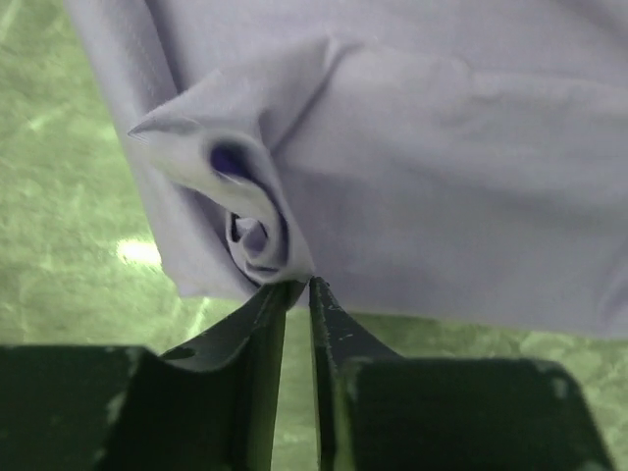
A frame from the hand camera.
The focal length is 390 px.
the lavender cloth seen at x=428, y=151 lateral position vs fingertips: Right: 0.055 meters
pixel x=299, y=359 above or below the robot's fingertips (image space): Below
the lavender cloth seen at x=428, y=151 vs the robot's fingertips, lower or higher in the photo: Higher
